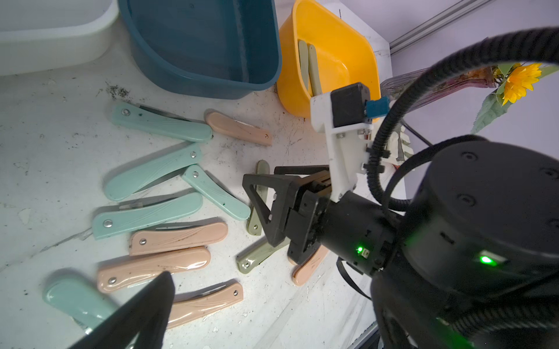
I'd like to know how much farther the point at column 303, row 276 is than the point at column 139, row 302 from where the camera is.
234 millimetres
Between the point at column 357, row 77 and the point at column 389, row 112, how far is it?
360 millimetres
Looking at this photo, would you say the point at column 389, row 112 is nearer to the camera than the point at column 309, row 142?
yes
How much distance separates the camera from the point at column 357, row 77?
445 millimetres
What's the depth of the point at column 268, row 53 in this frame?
257 millimetres
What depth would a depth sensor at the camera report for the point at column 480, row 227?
80 millimetres
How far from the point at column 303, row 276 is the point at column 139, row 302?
275 millimetres
